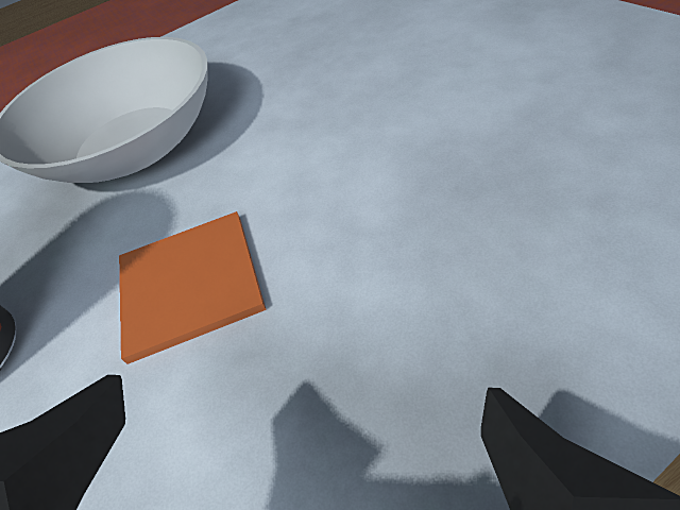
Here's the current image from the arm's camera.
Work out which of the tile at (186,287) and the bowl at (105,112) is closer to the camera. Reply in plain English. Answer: Between the tile at (186,287) and the bowl at (105,112), the one closer to the camera is the tile.
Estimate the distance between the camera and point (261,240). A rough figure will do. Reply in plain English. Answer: Point (261,240) is at a depth of 23 cm.
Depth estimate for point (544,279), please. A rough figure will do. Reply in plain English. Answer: From the look of it, point (544,279) is 18 cm from the camera.
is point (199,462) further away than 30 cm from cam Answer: nope
